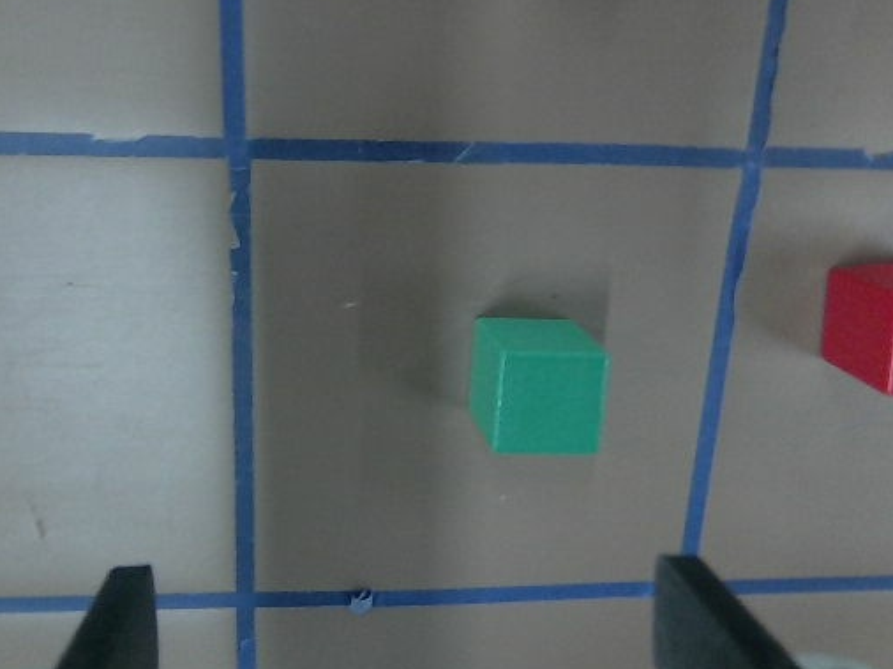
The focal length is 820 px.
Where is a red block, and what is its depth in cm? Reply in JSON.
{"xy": [862, 290], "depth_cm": 38.7}
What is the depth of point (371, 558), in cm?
43.1
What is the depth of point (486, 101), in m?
0.369
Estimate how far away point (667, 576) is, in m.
0.139
